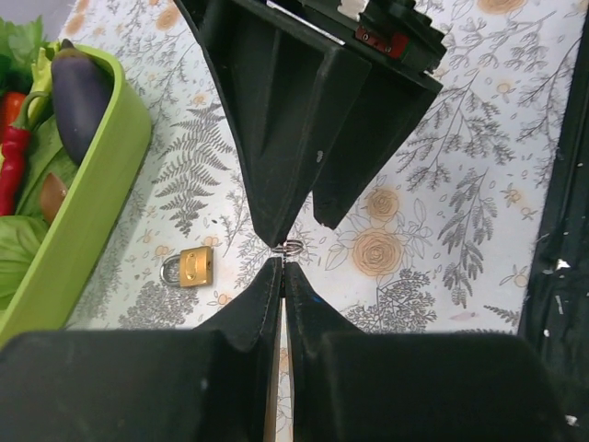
So how far away from us is pixel [405, 201] in this picture?
a: 173 mm
b: 300 mm
Answer:
b
So how far away from us is pixel [339, 124] in this picture?
a: 121 mm
b: 199 mm
c: 330 mm
d: 545 mm
Answer:
a
So how far away from us is pixel [323, 324] in this picture?
a: 82 mm
b: 13 mm
c: 44 mm
d: 24 mm
Answer:
a
So how far away from us is pixel [48, 14] in this picture?
a: 585 mm
b: 884 mm
Answer:
a
So how far away from us is pixel [291, 46] in this picture?
a: 64 mm
b: 114 mm
Answer:
b
So how far away from us is pixel [306, 52] in this picture?
a: 217 mm
b: 115 mm
c: 61 mm
Answer:
b
How far into the scene is pixel [342, 308], counting from the camera?
a: 169 mm
b: 294 mm
Answer:
b
